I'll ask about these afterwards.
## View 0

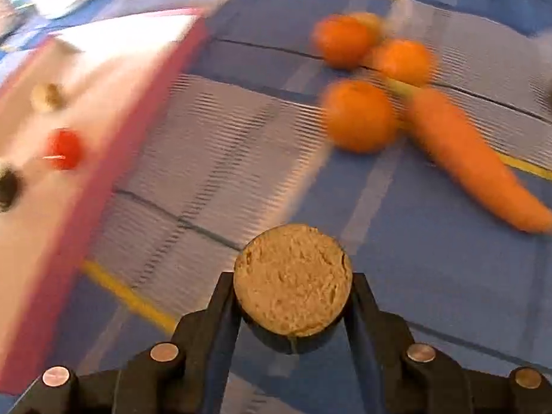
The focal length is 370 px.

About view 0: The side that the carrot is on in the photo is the right.
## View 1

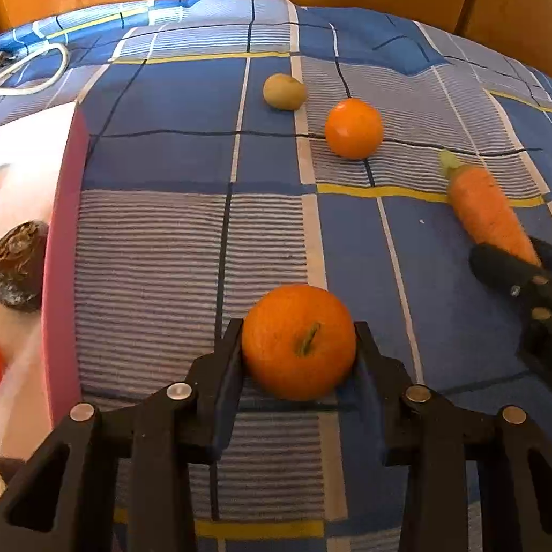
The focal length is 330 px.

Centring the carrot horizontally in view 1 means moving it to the left.
